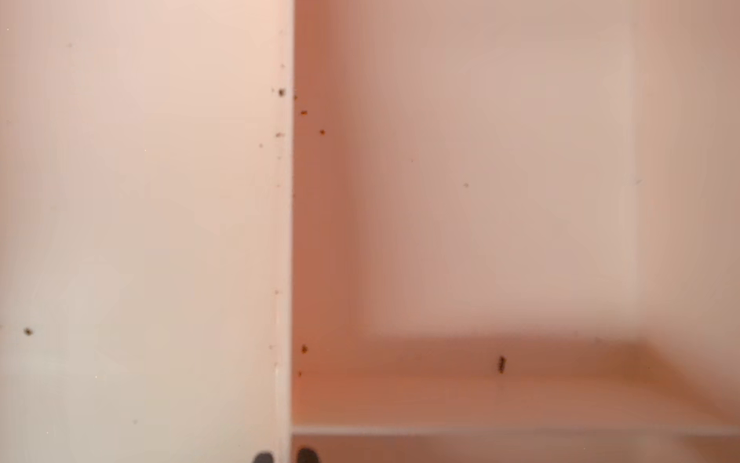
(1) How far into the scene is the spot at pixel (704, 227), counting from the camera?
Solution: about 11 cm
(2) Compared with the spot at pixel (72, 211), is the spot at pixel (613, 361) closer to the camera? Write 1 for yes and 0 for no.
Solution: 0
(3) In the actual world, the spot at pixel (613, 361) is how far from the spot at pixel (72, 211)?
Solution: about 11 cm
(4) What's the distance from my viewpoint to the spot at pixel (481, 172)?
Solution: about 11 cm
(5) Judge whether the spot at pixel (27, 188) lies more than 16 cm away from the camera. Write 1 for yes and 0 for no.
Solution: 0
